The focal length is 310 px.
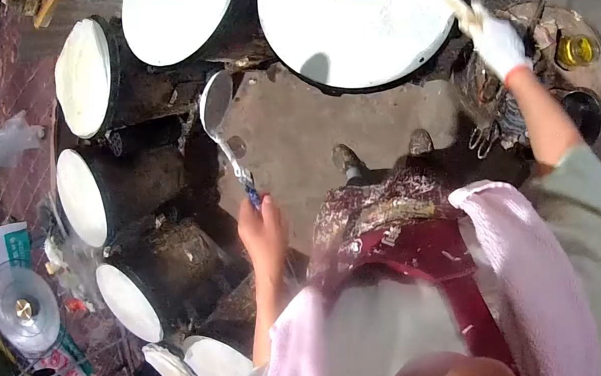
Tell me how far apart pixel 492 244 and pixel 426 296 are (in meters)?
0.075

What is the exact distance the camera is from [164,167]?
1221 millimetres

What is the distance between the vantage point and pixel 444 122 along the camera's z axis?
120.9 centimetres

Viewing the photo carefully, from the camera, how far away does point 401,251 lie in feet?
1.116

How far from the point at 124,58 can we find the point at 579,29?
1.222 meters

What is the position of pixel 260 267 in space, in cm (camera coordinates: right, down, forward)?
(-5.9, 11.4, 43.5)

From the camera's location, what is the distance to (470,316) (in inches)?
7.76

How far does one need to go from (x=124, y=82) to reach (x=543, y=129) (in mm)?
1009

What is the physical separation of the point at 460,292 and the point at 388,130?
3.757ft

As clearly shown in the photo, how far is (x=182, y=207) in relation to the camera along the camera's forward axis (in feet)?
5.070

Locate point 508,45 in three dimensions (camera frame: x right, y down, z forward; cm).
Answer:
(32.6, -22.7, 37.8)

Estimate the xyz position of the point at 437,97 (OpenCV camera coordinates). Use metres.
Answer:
(0.570, -0.381, 1.184)

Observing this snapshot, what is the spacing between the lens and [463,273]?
25.0 cm

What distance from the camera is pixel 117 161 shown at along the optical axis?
102.5cm

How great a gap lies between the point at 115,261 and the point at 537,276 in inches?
55.68

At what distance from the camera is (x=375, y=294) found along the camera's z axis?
29.0cm

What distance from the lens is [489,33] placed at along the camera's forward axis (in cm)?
39.9
